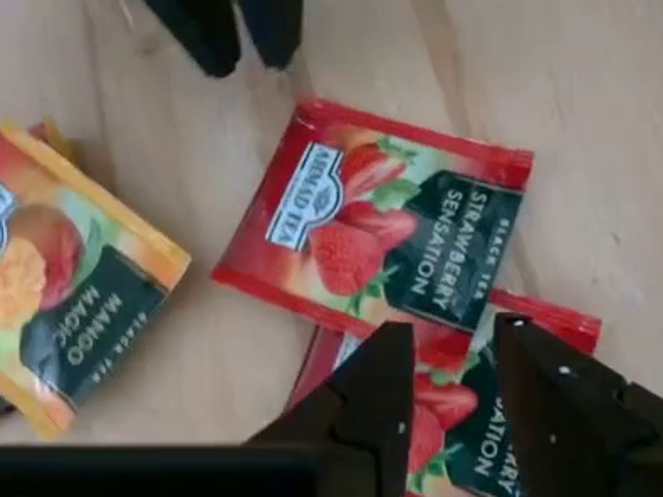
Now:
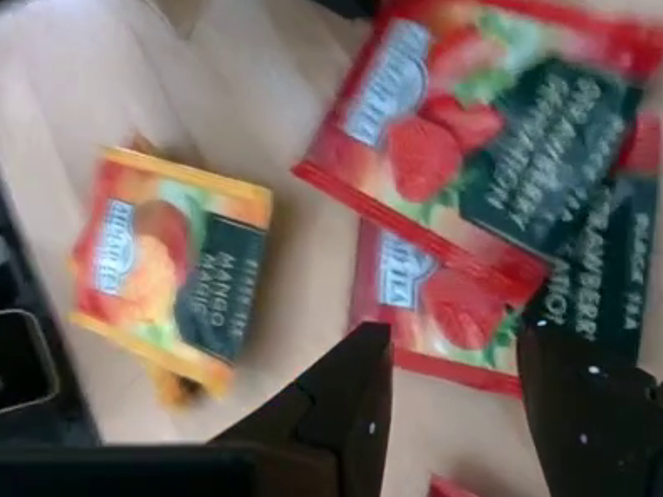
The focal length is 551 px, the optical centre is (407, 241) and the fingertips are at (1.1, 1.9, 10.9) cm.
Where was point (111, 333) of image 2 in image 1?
out of view
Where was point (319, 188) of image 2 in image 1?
[241, 291]
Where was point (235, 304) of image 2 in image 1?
[105, 349]
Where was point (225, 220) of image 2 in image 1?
[128, 264]
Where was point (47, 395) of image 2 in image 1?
out of view
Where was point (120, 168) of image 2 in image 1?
[18, 155]
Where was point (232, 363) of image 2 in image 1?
[74, 406]
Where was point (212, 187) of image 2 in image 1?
[126, 223]
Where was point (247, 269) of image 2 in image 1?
[134, 320]
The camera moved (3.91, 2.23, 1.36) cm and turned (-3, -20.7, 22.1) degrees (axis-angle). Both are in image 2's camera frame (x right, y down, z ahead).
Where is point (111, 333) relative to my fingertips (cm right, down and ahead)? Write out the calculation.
Match in image 1: out of view, so can't triangulate
Depth ≈ 18.3 cm
Right of the camera = (x − centre x) × depth ÷ focal length = (111 − 407) × 18.3 ÷ 551 = -9.8 cm
Down from the camera = (y − centre y) × depth ÷ focal length = (333 − 241) × 18.3 ÷ 551 = 3.1 cm
Offset = (right, down, depth) − fingertips = (-9.8, 3.1, 18.3) − (1.1, 1.9, 10.9) = (-10.9, 1.2, 7.4) cm
Between the fingers? no
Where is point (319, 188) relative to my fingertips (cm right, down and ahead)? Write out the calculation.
Match in image 1: (241, 291)
Lens distortion: small
Corrected for the turn = (241, 291) rotated by (3, 20.7, -22.1) degrees = (465, 280)
Disparity in x = 465 − 319 = 146 px
Pixels from centre = 465 − 407 = 58 px
Depth = (focal length × move right − pixels from centre × move ahead) ÷ disparity = (551 × 3.91 − 58 × 1.36) ÷ 146 = (2154.41 − 78.88) ÷ 146 = 2075.53 ÷ 146 = 14.2 cm
Right of the camera = (x − centre x) × depth ÷ focal length = (319 − 407) × 14.2 ÷ 551 = -2.3 cm
Down from the camera = (y − centre y) × depth ÷ focal length = (188 − 241) × 14.2 ÷ 551 = -1.4 cm
Offset = (right, down, depth) − fingertips = (-2.3, -1.4, 14.2) − (1.1, 1.9, 10.9) = (-3.4, -3.3, 3.3) cm
Between the fingers? no
